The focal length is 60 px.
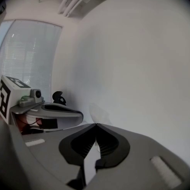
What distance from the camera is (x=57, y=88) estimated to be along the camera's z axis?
1.122 metres

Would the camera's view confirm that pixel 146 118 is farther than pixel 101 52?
No

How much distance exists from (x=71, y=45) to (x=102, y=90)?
55.19 inches

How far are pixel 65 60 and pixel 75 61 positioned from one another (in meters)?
0.411

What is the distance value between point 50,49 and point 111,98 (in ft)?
4.846

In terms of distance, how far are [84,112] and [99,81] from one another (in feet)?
1.570

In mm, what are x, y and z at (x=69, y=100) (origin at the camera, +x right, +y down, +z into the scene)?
(-525, 116, 1154)

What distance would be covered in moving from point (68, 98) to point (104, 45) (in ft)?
3.703

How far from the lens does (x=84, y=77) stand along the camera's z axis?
2.332 feet

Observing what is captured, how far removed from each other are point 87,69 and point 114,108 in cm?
53.0

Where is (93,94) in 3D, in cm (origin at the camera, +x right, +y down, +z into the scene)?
(-1.4, -0.2, 61.3)

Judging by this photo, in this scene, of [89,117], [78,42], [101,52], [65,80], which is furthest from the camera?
[65,80]

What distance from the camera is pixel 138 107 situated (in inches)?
12.41

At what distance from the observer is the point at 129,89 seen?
1.154ft

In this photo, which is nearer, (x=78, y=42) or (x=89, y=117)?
(x=89, y=117)

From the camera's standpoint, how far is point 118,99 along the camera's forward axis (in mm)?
415

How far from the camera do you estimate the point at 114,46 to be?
39.2 cm

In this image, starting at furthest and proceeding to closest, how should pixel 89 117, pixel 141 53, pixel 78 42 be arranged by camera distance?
pixel 78 42 → pixel 89 117 → pixel 141 53

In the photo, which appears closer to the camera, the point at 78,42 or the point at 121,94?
the point at 121,94

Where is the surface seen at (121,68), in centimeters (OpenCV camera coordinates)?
(19.1, -19.3, 38.0)

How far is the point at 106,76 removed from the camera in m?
0.480

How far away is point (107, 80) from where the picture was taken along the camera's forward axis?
1.572 ft

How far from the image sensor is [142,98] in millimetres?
293
